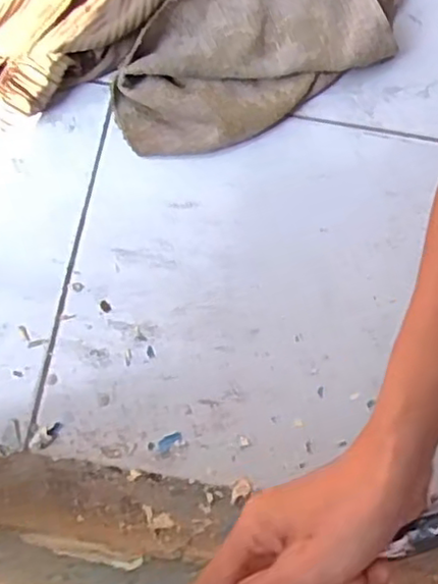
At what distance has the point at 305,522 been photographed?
1.081ft

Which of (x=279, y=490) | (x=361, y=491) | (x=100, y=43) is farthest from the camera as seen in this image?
(x=100, y=43)

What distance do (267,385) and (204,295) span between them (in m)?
0.087

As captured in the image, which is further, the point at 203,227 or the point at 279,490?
the point at 203,227

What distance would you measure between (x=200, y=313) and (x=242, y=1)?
252 mm

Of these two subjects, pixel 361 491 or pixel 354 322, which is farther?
pixel 354 322

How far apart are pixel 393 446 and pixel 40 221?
1.168ft

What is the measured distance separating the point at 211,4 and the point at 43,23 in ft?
0.430

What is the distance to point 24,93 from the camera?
530 millimetres

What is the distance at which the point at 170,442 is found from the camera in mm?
535

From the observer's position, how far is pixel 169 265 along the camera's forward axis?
0.543 metres

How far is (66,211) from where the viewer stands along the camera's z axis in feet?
1.828

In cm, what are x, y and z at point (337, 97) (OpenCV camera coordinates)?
(10.0, -16.6, 52.8)

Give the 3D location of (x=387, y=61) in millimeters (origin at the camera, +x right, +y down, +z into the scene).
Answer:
(143, -197, 520)

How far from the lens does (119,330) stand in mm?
543

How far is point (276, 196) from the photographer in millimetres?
534

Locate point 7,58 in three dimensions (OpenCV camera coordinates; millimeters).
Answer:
(-164, -184, 515)

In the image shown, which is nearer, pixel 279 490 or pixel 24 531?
pixel 279 490

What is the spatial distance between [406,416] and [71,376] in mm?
301

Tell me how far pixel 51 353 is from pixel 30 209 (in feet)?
0.386

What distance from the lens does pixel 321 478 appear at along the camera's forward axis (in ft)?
1.132

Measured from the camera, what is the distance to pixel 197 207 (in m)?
0.541

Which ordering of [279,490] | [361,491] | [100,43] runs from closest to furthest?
[361,491] < [279,490] < [100,43]
